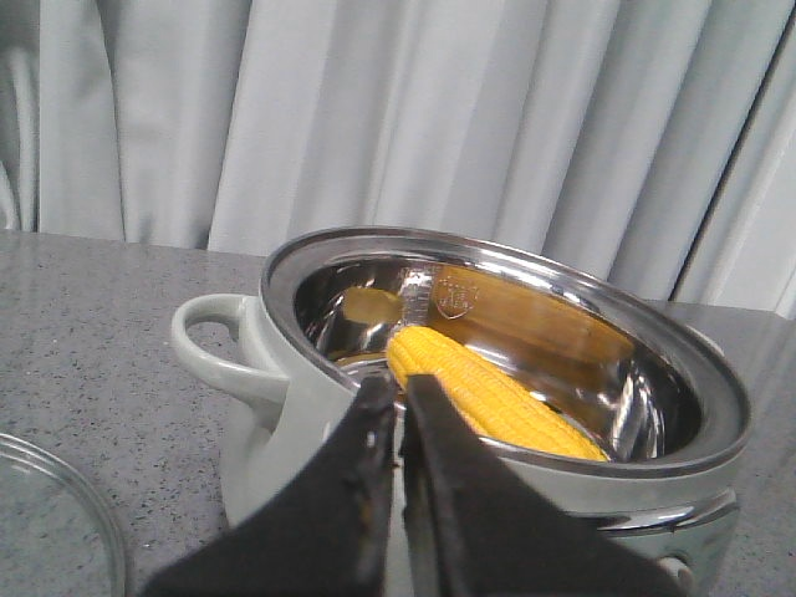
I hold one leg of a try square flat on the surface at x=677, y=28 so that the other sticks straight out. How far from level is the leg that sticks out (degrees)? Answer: about 1 degree
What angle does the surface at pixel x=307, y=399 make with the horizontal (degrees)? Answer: about 87 degrees
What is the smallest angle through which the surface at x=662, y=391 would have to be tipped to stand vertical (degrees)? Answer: about 11 degrees
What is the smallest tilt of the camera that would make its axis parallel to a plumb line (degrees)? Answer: about 67 degrees
